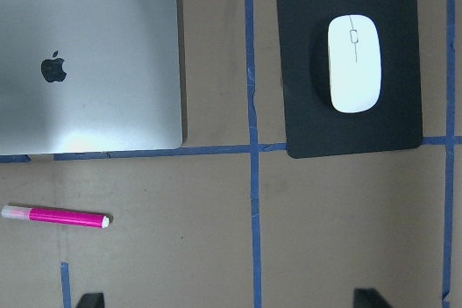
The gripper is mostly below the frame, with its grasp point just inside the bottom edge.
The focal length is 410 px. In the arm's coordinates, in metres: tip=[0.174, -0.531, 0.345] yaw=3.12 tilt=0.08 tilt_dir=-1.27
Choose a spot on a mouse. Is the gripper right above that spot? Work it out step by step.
Mouse: pixel (353, 40)
Going straight down, the gripper lands at: (215, 192)
Error right in the image ≈ 0.158 m
Error up in the image ≈ 0.172 m
Image right, in the arm's axes = (cos(yaw), sin(yaw)) = (cos(3.12), sin(3.12)) = (-1.000, 0.022)
Image up, in the arm's axes = (-sin(yaw), cos(yaw)) = (-0.022, -1.000)
Move = error right · image right + error up · image up = 0.158 · (-1.000, 0.022) + 0.172 · (-0.022, -1.000) = (-0.162, -0.169) m
Target = tip + move = (0.174, -0.531) + (-0.162, -0.169) = (0.012, -0.700) m
Distance to move = √((-0.162)² + (-0.169)²) = 0.234 m
Lined up (within 0.02 m)? 0.234 ≥ 0.02, so no
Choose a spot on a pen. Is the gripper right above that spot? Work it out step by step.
Pen: pixel (22, 213)
Going straight down, the gripper lands at: (215, 192)
Error right in the image ≈ -0.238 m
Error up in the image ≈ -0.021 m
Image right, in the arm's axes = (cos(yaw), sin(yaw)) = (cos(3.12), sin(3.12)) = (-1.000, 0.022)
Image up, in the arm's axes = (-sin(yaw), cos(yaw)) = (-0.022, -1.000)
Move = error right · image right + error up · image up = -0.238 · (-1.000, 0.022) + (-0.021) · (-0.022, -1.000) = (0.238, 0.016) m
Target = tip + move = (0.174, -0.531) + (0.238, 0.016) = (0.412, -0.515) m
Distance to move = √(0.238² + 0.016²) = 0.239 m
Lined up (within 0.02 m)? 0.239 ≥ 0.02, so no
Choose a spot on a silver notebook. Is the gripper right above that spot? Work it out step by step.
Silver notebook: pixel (59, 62)
Going straight down, the gripper lands at: (215, 192)
Error right in the image ≈ -0.182 m
Error up in the image ≈ 0.159 m
Image right, in the arm's axes = (cos(yaw), sin(yaw)) = (cos(3.12), sin(3.12)) = (-1.000, 0.022)
Image up, in the arm's axes = (-sin(yaw), cos(yaw)) = (-0.022, -1.000)
Move = error right · image right + error up · image up = -0.182 · (-1.000, 0.022) + 0.159 · (-0.022, -1.000) = (0.179, -0.163) m
Target = tip + move = (0.174, -0.531) + (0.179, -0.163) = (0.353, -0.694) m
Distance to move = √(0.179² + (-0.163)²) = 0.242 m
Lined up (within 0.02 m)? 0.242 ≥ 0.02, so no
